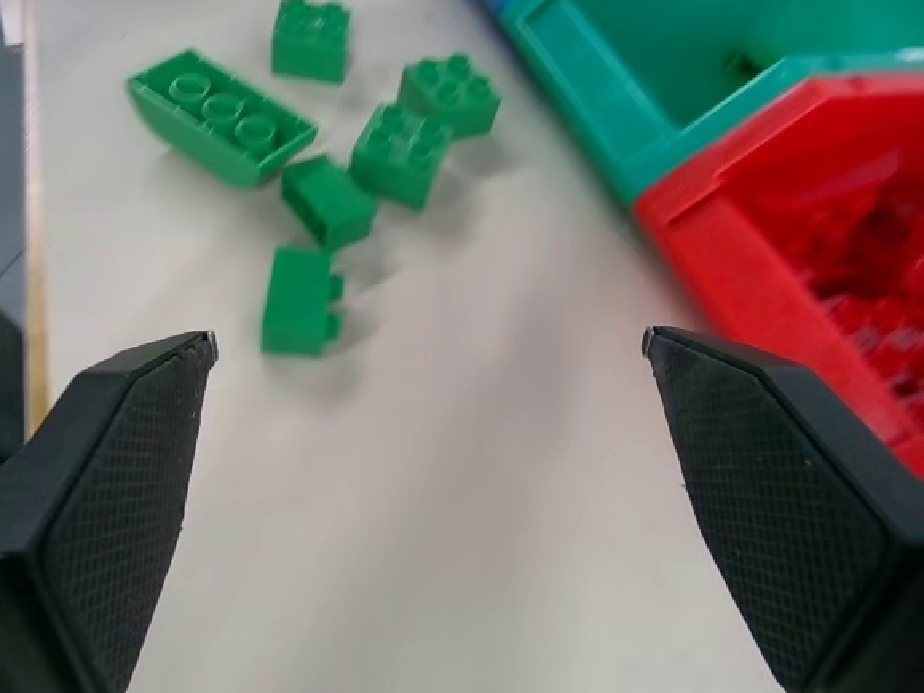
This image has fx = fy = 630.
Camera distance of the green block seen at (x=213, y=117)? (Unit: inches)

I'd estimate 8.6 in.

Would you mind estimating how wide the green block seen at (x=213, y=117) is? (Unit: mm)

Somewhere near 33 mm.

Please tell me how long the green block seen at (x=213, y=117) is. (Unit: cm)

6.0 cm, roughly.

